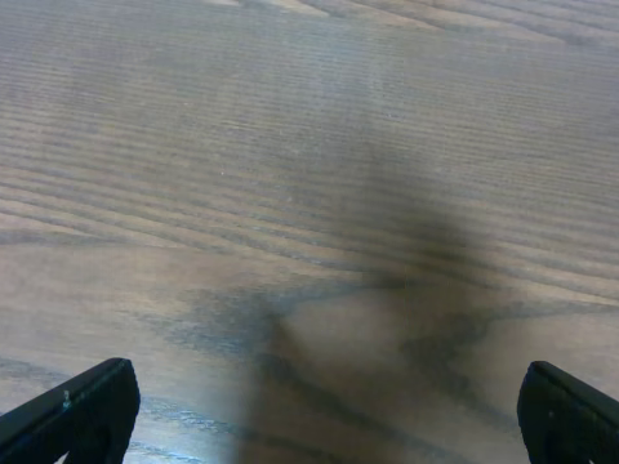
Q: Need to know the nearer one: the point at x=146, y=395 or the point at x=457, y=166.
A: Going with the point at x=146, y=395.
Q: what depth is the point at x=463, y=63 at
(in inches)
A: Close to 10.2 inches.
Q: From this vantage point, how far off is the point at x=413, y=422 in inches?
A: Looks like 6.9 inches.
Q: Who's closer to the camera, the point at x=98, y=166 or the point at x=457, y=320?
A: That would be the point at x=457, y=320.
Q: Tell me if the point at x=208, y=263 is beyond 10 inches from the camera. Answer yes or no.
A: no
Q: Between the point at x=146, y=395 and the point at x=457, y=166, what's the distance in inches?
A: Approximately 7.5 inches.
